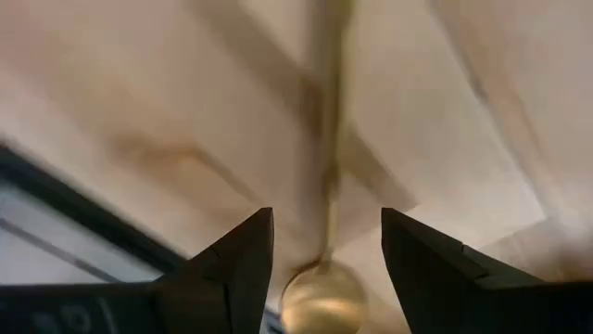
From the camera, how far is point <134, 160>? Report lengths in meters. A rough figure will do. Maybe 0.11 meters.
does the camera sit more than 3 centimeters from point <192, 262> Yep.
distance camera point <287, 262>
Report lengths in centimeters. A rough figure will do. Depth: 13 centimeters.
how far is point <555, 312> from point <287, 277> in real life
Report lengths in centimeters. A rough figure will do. roughly 11 centimeters
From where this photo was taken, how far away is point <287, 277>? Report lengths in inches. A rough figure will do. It's about 6 inches away.
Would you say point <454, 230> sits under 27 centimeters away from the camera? Yep.
